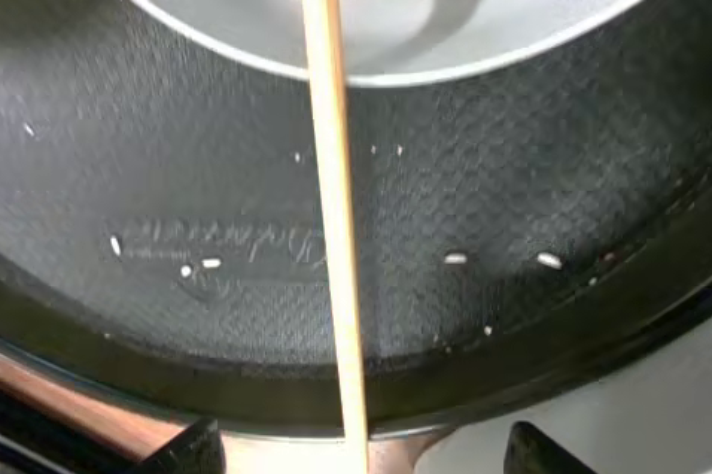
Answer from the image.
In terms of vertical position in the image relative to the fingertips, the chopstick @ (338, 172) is further up.
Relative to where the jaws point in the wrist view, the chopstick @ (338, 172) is 4 cm up.
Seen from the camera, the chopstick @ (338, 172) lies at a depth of 12 cm.
